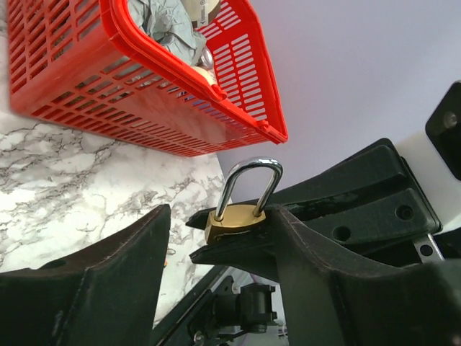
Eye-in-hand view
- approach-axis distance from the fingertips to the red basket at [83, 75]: 177 mm
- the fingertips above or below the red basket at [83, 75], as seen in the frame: below
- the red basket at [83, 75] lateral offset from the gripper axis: 143 mm left
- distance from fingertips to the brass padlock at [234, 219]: 8 mm
